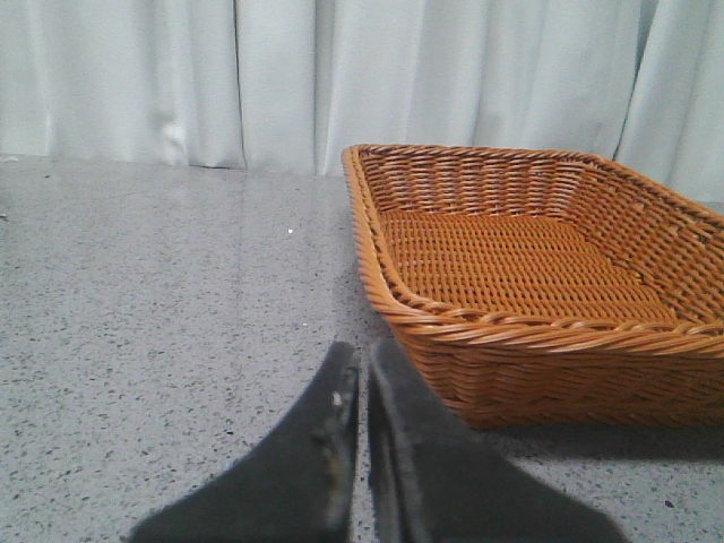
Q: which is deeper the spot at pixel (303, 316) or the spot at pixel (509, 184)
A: The spot at pixel (509, 184)
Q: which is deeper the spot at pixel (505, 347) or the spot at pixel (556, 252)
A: The spot at pixel (556, 252)
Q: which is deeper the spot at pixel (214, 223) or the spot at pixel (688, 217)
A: The spot at pixel (214, 223)
